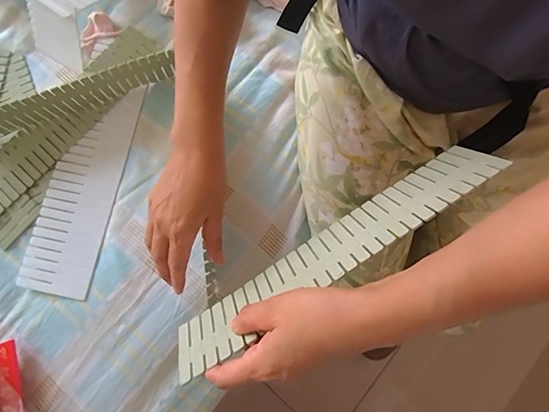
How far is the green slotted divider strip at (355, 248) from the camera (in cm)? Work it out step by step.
Edge pixels: (178, 367), (491, 154)
Actual span ≈ 33.6 cm
Apparent span = √((491 − 178)² + (367 − 154)²) = 379 px
Focal length ≈ 380 px
Depth = focal length × actual span ÷ apparent span = 380 × 33.6 ÷ 379 = 33.7 cm
